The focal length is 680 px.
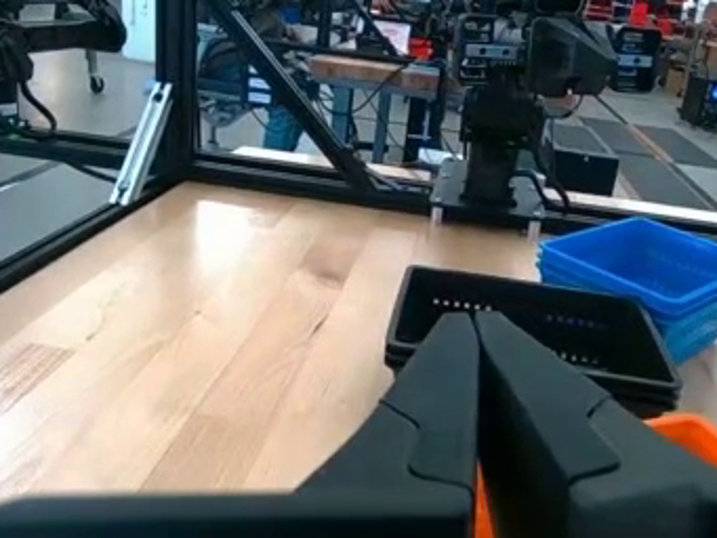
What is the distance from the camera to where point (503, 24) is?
0.582m

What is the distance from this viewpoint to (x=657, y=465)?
2.35 inches

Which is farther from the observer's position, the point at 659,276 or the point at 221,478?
the point at 659,276

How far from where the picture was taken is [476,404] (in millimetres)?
74

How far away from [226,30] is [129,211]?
0.738ft

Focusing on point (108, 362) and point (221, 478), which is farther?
point (108, 362)

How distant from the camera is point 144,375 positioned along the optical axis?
0.442 m

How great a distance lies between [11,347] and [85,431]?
0.113m

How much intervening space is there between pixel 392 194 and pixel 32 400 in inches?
18.50

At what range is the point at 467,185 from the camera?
0.762 m

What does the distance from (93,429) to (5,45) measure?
0.642m

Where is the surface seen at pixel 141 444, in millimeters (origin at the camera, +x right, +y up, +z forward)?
(-115, -94, 380)

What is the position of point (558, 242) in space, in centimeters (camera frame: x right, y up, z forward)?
(15.7, 2.1, 52.1)

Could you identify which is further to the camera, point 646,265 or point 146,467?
point 646,265

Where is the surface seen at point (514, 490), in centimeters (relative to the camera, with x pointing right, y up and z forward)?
(1.8, -2.6, 7.9)

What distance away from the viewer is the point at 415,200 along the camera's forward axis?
78.5 cm

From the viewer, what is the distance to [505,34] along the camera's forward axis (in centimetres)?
59.0

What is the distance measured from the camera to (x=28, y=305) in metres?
0.514

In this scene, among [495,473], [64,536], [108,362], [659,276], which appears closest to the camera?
[64,536]

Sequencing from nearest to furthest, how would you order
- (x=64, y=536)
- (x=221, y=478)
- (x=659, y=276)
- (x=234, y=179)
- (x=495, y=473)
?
1. (x=64, y=536)
2. (x=495, y=473)
3. (x=221, y=478)
4. (x=659, y=276)
5. (x=234, y=179)

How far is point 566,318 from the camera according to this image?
1.490 ft

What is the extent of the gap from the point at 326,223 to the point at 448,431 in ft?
2.169

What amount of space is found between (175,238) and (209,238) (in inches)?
1.19
